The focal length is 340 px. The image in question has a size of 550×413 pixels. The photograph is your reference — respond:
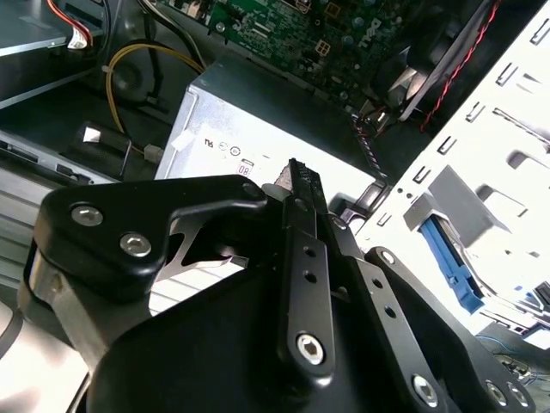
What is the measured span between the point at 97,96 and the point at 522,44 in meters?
0.342

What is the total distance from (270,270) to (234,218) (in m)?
0.025

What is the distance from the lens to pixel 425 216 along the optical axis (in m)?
0.367

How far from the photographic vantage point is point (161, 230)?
79mm

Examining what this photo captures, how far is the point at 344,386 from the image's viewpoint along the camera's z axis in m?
0.066

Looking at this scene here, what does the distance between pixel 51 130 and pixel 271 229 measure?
220mm

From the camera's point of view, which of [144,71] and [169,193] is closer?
[169,193]

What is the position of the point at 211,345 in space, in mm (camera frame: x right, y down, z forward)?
(-12, 26, 64)

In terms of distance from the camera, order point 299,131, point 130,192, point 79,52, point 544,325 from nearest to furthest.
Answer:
point 130,192
point 299,131
point 79,52
point 544,325

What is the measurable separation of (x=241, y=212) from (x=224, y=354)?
1.97 inches

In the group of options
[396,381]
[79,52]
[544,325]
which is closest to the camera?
[396,381]

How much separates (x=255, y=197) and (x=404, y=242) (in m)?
0.380

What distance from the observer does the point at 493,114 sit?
0.322 metres

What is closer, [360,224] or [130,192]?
[130,192]

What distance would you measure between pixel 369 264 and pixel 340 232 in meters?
0.020

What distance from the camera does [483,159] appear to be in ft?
1.211

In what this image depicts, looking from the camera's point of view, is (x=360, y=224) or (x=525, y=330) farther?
(x=525, y=330)

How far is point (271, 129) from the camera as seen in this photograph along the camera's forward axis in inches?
8.13

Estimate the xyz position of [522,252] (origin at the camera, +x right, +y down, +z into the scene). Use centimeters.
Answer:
(32.9, 6.3, 44.5)

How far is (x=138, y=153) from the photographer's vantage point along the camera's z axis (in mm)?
287

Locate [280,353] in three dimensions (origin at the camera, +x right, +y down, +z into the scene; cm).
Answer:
(0.1, 2.6, 6.0)

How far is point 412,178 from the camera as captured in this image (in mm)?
205

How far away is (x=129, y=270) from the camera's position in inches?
2.62
